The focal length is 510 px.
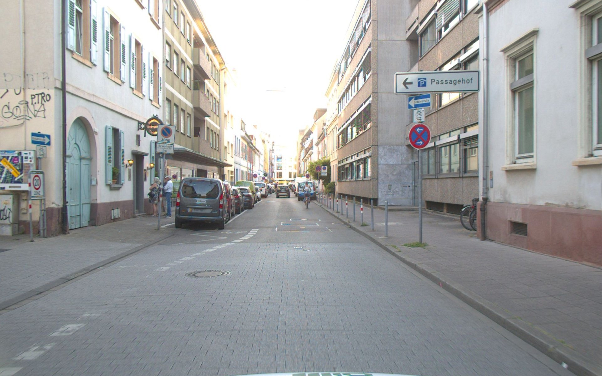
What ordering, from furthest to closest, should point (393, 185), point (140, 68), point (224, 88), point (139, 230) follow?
point (224, 88) → point (393, 185) → point (140, 68) → point (139, 230)

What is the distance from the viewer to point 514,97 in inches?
464

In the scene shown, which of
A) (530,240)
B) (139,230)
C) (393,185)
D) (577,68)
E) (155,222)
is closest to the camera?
(577,68)

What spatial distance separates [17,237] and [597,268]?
13.2 metres

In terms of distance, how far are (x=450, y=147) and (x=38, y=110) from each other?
1608cm

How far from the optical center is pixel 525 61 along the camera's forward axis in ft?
38.8

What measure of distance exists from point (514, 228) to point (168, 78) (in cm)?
2069

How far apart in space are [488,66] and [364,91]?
831 inches

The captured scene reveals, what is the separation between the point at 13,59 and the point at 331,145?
159 ft

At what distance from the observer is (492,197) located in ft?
40.7

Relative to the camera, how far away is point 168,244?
13901 mm

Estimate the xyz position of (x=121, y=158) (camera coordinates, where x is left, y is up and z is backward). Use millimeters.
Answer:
(7006, 953, -19224)

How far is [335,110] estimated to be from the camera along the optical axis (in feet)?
180

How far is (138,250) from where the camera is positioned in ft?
41.8

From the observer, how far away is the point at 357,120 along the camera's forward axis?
37544 millimetres

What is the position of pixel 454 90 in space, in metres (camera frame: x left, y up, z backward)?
(-3.54, 2.15, -12.06)

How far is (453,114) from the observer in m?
21.8

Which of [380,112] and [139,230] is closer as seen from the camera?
[139,230]

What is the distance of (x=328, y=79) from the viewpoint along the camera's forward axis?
2519 inches

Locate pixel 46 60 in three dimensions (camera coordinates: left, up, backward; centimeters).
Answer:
(711, 324, -1388)

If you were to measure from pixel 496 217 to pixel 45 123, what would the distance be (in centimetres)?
1211

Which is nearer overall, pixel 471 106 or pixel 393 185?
pixel 471 106

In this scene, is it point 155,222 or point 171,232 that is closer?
point 171,232
